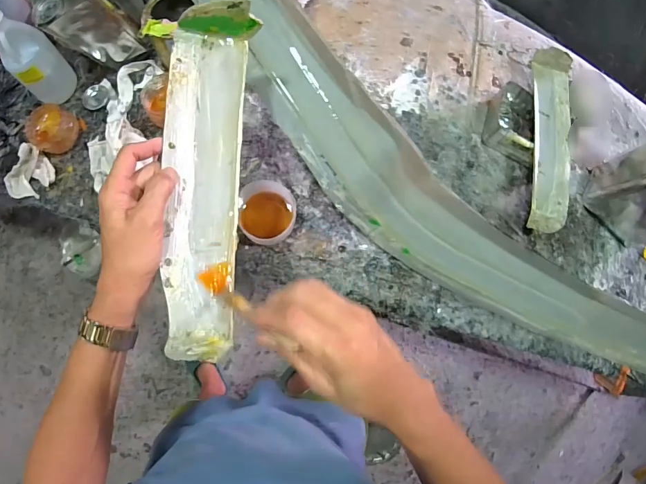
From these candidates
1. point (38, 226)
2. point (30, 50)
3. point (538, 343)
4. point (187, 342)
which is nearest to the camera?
point (187, 342)

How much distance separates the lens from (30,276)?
1.381 m

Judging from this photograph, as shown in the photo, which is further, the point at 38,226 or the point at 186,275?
the point at 38,226

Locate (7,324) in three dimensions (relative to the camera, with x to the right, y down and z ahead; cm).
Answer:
(-123.0, 30.7, 130.9)

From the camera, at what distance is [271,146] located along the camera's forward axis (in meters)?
0.676

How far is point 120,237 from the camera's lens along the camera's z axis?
0.299 meters

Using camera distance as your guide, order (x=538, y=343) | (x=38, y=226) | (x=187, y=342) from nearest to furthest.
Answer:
(x=187, y=342) < (x=538, y=343) < (x=38, y=226)

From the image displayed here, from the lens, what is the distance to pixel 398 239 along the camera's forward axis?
2.061 feet

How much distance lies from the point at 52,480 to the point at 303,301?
26.0 centimetres

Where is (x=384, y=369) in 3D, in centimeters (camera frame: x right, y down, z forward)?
(4.5, 8.8, 28.6)

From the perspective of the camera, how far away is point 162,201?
0.310 meters

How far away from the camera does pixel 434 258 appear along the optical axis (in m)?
0.635

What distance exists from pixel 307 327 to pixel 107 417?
202mm

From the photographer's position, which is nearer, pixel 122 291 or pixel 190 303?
pixel 122 291

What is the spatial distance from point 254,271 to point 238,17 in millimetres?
391

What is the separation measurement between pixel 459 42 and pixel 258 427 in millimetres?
759

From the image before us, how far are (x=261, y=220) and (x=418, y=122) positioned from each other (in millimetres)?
324

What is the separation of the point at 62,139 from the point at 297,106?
401mm

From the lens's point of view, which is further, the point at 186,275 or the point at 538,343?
the point at 538,343

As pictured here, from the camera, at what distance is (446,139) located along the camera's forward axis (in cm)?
71.4

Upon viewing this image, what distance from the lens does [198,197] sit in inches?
14.00

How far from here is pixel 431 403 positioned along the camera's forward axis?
304 millimetres

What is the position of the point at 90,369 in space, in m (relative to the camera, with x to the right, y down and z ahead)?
(-0.182, 0.099, 0.287)
